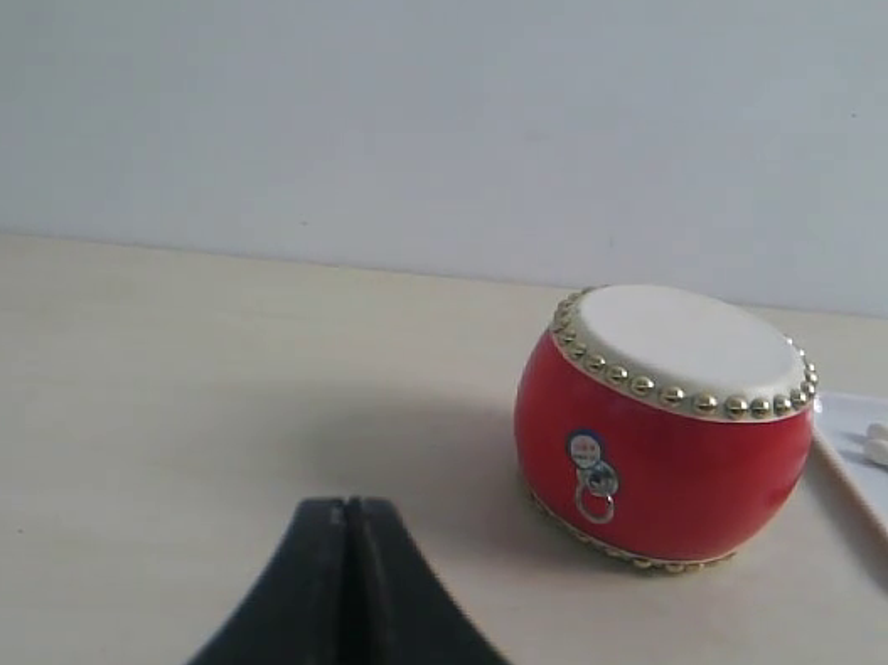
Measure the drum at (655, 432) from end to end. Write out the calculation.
Physical size ≈ 14.3 cm
Edges: (599, 547), (721, 302)
Size in pixels = √((721 − 599)² + (547 − 302)²) = 274 px
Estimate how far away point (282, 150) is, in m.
0.64
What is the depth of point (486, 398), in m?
0.53
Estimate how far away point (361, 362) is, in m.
0.56
